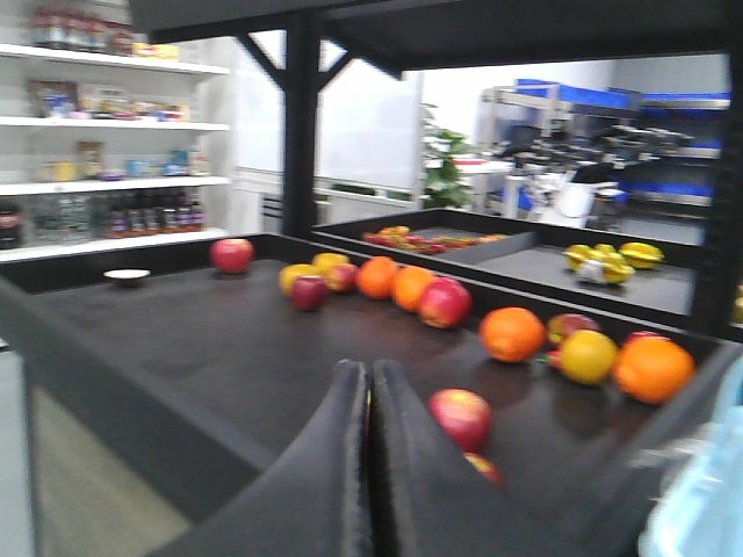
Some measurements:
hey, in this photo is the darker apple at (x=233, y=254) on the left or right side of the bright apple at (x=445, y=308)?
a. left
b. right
a. left
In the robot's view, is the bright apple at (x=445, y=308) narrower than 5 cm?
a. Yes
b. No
b. No
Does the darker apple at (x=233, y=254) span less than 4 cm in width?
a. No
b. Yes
a. No
